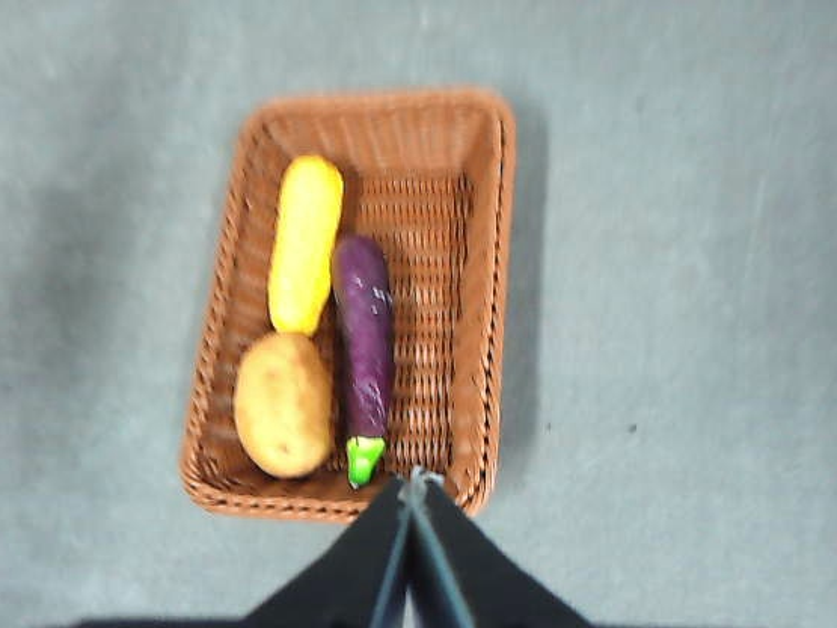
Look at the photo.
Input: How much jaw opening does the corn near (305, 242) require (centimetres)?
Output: 4 cm or so.
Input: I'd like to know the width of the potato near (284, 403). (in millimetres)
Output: I'd say 61 mm.
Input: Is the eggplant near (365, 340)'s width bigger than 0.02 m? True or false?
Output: True
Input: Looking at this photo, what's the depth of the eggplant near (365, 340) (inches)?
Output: The eggplant near (365, 340) sits about 17 in away.
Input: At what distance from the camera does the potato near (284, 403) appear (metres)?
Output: Around 0.42 m.
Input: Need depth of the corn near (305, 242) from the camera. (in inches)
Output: Roughly 18 in.
